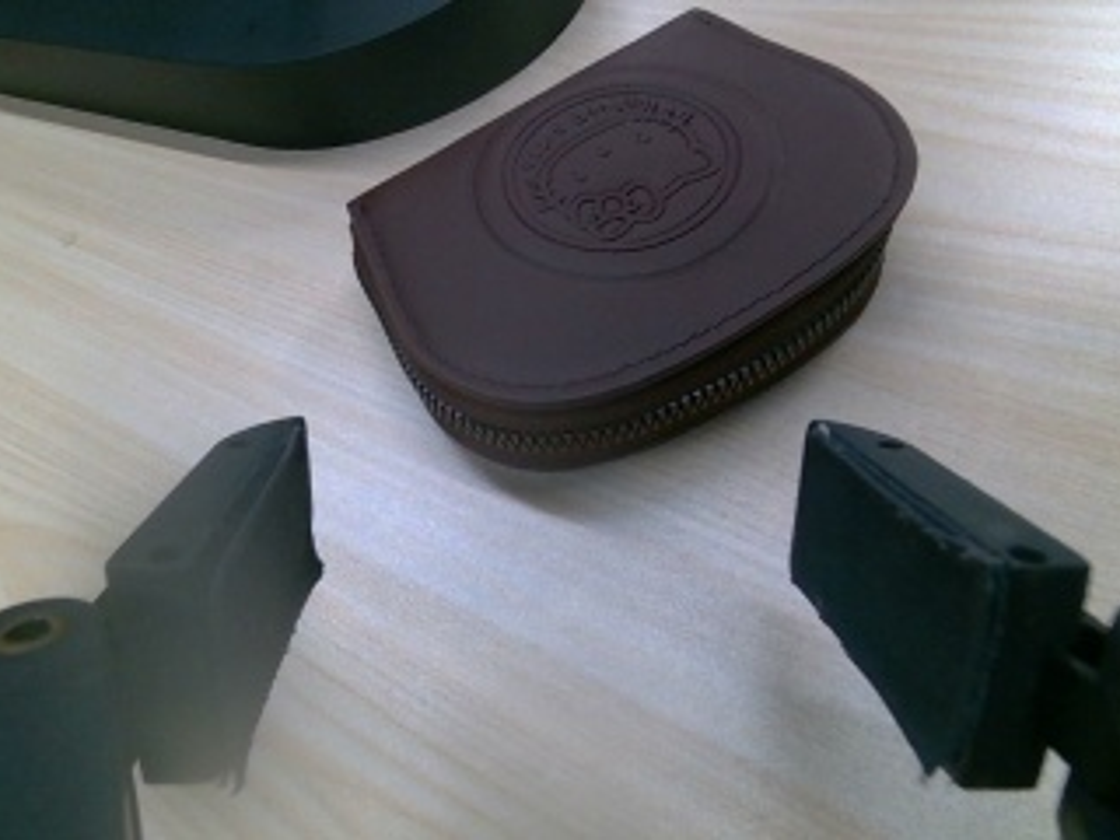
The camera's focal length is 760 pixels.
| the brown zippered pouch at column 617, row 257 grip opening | 0.108 m. |
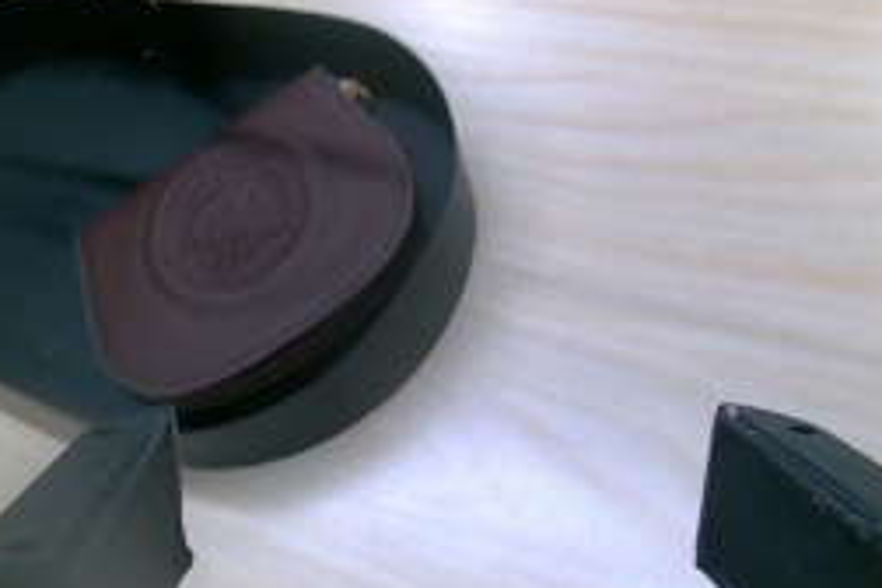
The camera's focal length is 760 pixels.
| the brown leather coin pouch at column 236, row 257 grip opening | 0.105 m. |
